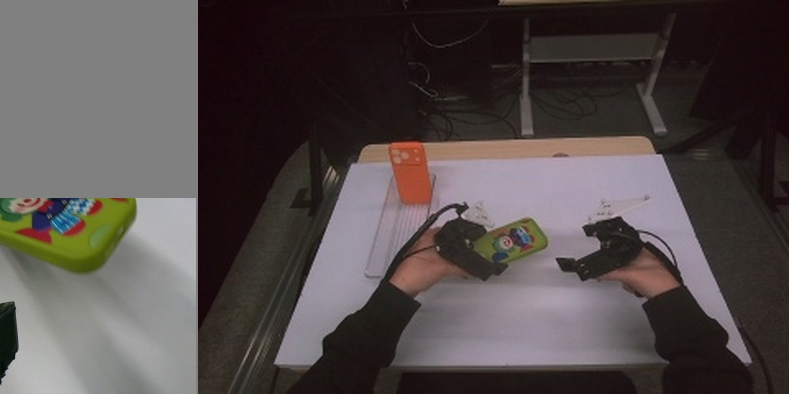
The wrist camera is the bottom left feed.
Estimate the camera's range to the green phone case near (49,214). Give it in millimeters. 142 millimeters
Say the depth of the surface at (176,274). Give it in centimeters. 21.1 centimeters
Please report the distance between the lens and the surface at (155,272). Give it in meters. 0.215 meters
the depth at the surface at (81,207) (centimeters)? 14.3 centimeters
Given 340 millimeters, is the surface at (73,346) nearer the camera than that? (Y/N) Y
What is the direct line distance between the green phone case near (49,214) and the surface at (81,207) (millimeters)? 22 millimeters
